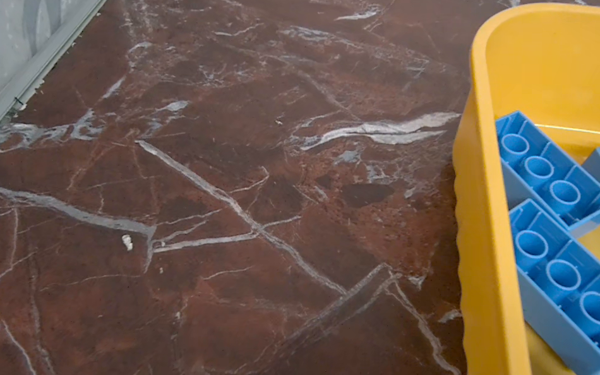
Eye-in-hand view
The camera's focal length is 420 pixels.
deeper object, the surface at <109, 130> vs the surface at <378, 254>	The surface at <109, 130>
depth to the surface at <381, 252>	8.0 inches
distance camera to the surface at <236, 372>	6.6 inches
real distance the surface at <381, 252> to the surface at <209, 8>	8.7 inches
